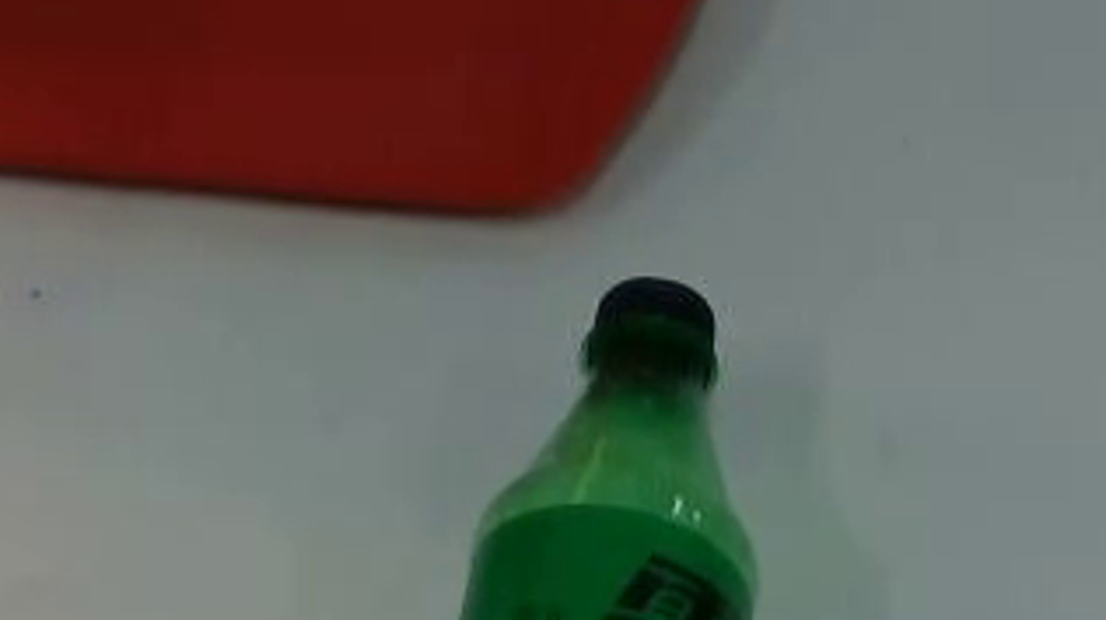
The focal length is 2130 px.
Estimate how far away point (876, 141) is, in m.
0.59
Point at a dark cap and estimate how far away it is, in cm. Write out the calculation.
Location: (656, 324)
Opposite edges: (596, 320), (714, 335)
Span in pixels = sqrt((714 - 596)^2 + (335 - 320)^2) = 119 px
Actual span: about 2.7 cm
Distance from the camera = focal length * actual span / span in pixels = 2130 * 2.7 / 119 = 48.3 cm
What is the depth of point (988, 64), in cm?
61.0
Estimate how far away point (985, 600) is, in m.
0.49
